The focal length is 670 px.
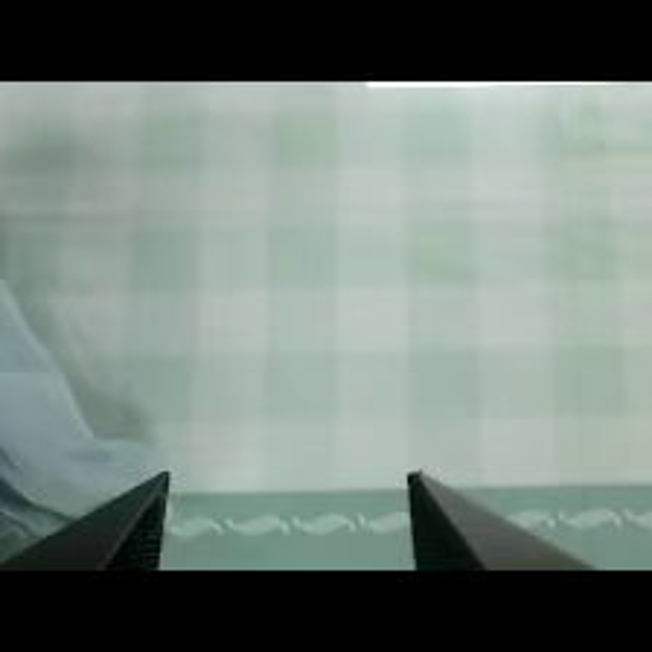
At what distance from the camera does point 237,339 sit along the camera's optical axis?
14.75 inches

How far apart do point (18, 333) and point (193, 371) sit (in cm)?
10.2

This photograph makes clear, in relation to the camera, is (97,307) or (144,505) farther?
(97,307)

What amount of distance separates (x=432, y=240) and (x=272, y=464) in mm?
158

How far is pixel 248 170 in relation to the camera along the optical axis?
0.40 metres

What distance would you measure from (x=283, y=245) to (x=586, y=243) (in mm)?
173

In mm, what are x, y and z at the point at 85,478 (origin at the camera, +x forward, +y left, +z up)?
(359, 106, -62)

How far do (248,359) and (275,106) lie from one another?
159mm

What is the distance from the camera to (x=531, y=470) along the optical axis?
1.169 ft

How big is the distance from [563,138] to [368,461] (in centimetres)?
22.5

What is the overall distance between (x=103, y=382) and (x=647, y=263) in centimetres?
31.3

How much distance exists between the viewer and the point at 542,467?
0.36 metres

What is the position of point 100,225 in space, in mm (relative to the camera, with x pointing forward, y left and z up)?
(390, 107, 81)

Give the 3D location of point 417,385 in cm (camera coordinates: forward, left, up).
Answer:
(36.7, -7.4, -1.2)

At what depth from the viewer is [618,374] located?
36.6 centimetres

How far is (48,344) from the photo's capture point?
1.233 ft

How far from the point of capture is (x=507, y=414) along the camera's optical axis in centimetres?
36.3

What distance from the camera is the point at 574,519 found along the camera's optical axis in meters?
0.35

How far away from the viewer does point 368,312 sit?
1.235 ft

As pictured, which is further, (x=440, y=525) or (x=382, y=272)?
(x=382, y=272)

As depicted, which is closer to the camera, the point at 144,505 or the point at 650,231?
the point at 144,505
